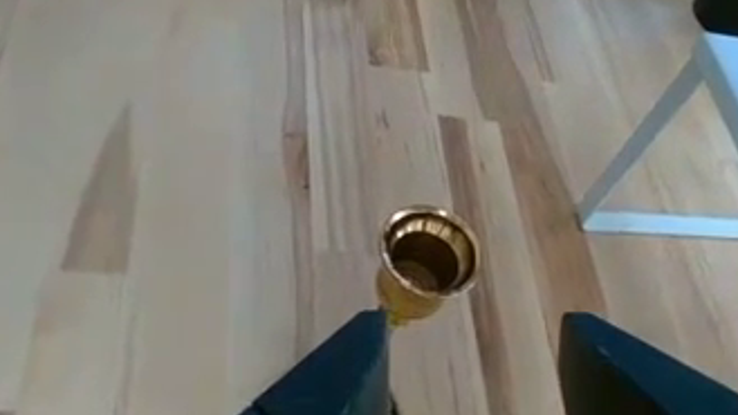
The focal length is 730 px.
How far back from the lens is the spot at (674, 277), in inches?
Approx. 17.8in.
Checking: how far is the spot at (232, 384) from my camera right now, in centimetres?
Approx. 35.1cm.
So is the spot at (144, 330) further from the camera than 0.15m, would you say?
Yep.
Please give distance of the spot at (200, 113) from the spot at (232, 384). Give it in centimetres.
Approx. 17.2cm.
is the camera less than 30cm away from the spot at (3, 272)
Nope.
